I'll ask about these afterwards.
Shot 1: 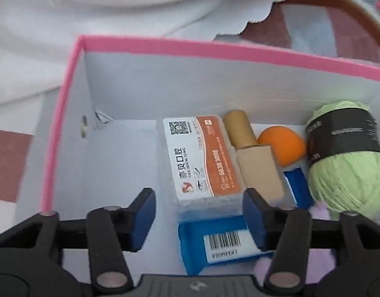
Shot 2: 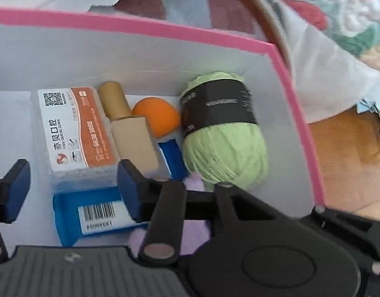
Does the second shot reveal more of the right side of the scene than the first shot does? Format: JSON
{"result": "yes"}

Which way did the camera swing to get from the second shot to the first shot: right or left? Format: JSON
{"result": "left"}

